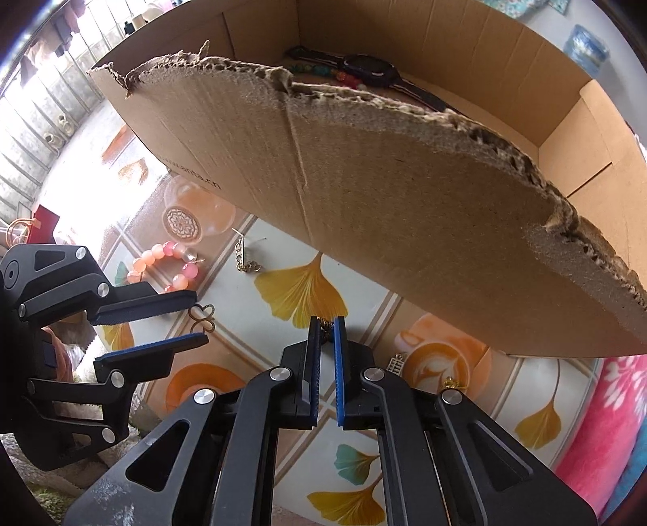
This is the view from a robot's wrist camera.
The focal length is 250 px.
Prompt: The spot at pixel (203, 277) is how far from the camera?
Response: The spot at pixel (203, 277) sits about 4.9 inches away.

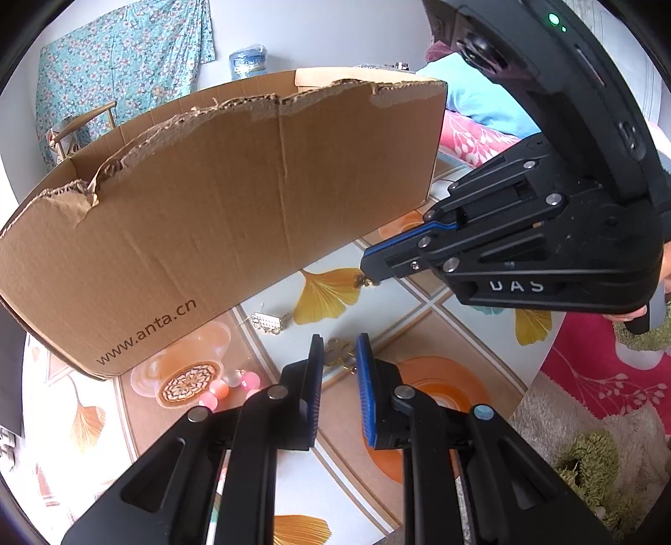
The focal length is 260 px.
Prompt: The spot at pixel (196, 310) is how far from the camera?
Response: The spot at pixel (196, 310) sits about 5.2 inches away.

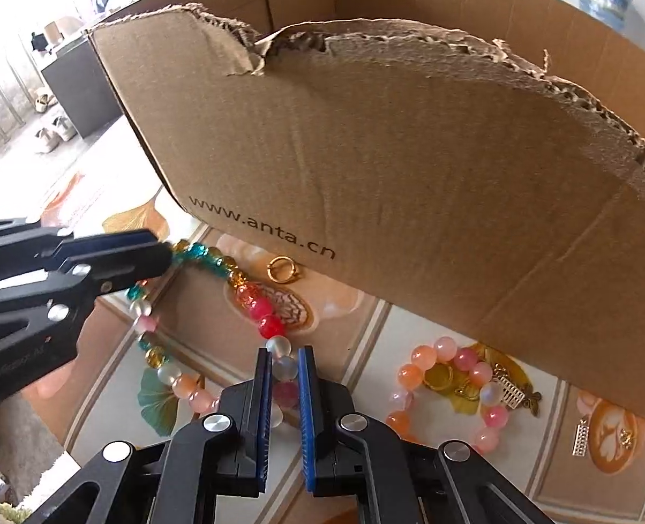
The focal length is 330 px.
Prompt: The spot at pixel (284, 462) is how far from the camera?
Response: The spot at pixel (284, 462) sits about 4.6 inches away.

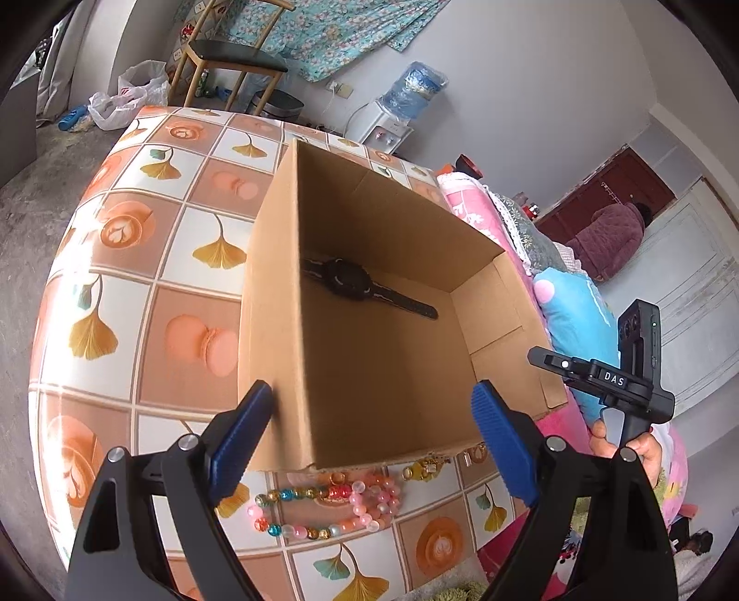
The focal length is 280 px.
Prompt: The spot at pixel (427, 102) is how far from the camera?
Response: The spot at pixel (427, 102) sits about 56.2 inches away.

